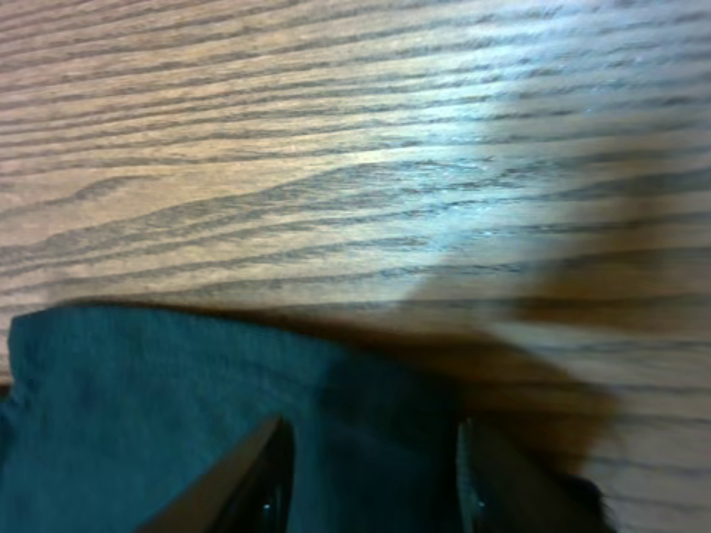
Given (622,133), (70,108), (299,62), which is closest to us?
(622,133)

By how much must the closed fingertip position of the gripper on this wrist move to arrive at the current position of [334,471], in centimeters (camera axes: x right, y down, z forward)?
(-0.9, 2.2, 3.7)

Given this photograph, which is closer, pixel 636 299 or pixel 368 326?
pixel 636 299

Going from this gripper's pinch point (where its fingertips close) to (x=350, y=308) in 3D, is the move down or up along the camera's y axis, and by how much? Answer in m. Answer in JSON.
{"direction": "up", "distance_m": 0.023}

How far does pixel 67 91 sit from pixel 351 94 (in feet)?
0.320

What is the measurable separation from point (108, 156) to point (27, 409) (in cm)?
9.8

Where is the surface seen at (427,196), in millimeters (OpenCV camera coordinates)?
(18, -17, 118)

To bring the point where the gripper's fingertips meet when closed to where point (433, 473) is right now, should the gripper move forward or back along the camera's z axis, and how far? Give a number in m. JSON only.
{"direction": "forward", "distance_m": 0.029}

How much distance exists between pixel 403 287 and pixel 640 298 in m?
0.055

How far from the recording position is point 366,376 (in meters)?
0.129

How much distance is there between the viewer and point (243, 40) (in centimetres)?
12.8

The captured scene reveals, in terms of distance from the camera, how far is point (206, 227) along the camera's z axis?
14.6cm

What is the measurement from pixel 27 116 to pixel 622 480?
8.24 inches

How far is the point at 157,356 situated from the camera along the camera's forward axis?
0.157m

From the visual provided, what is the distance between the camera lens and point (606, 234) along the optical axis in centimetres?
10.5

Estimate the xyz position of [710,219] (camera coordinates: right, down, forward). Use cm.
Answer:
(7.4, -1.0, 9.7)

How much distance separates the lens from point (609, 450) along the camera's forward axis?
115 millimetres

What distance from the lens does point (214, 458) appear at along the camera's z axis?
14.8 cm

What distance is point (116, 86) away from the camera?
147 mm

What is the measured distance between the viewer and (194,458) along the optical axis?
5.95 inches

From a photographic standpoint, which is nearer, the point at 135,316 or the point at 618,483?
the point at 618,483

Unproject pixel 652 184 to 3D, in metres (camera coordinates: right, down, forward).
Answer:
(0.063, -0.018, 0.099)

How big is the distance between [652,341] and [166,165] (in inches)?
5.46

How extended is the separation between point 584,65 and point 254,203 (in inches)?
3.53

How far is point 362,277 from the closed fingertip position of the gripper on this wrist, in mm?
47

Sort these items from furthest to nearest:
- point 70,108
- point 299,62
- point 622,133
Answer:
point 70,108
point 299,62
point 622,133

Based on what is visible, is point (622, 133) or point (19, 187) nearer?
point (622, 133)
